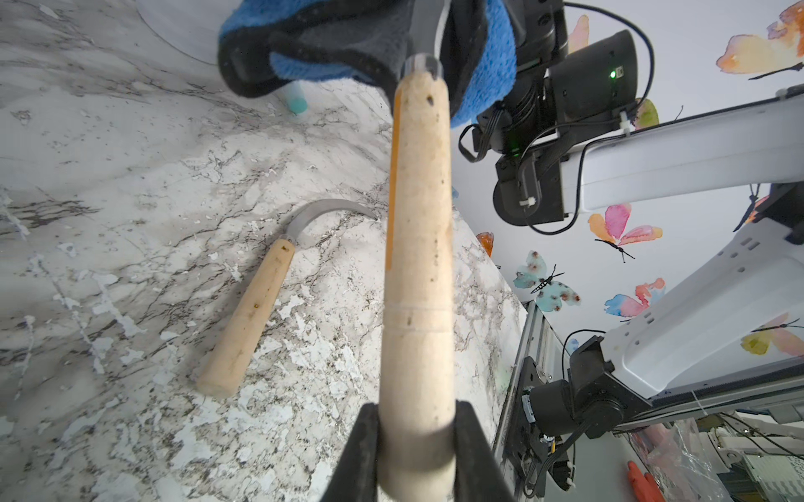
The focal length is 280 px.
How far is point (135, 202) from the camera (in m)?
0.207
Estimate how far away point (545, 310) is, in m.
0.689
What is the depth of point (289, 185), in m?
0.321
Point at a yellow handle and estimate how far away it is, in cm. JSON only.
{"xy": [219, 382], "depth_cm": 17.0}
